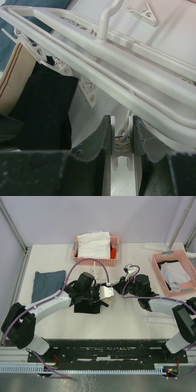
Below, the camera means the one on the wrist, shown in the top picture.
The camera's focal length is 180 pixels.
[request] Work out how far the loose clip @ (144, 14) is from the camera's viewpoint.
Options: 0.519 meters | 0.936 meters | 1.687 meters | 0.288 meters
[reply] 0.288 meters
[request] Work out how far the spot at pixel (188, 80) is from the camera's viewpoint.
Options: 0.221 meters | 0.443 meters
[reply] 0.221 meters
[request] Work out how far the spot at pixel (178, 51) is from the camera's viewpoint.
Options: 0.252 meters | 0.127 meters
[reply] 0.252 meters
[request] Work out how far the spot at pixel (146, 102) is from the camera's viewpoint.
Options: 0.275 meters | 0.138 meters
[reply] 0.138 meters
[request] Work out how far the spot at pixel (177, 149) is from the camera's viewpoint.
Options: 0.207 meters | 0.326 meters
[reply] 0.207 meters
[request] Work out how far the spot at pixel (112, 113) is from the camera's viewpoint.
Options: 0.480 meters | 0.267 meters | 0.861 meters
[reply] 0.267 meters
